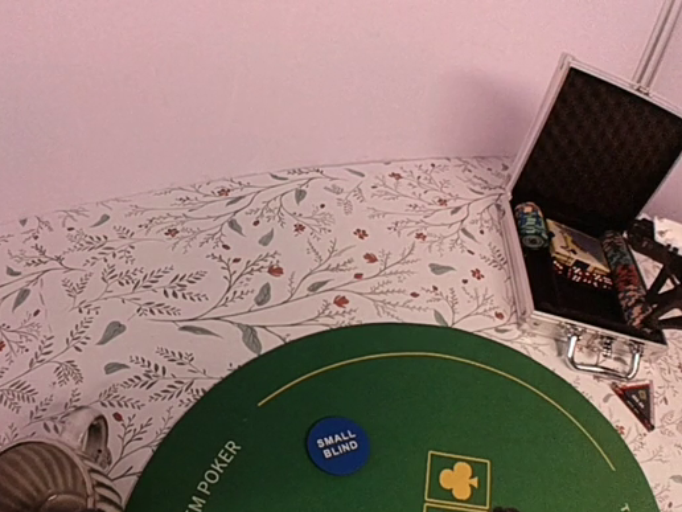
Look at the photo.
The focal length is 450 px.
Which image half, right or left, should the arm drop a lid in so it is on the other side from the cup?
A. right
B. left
A.
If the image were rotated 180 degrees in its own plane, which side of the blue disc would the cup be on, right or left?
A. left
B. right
B.
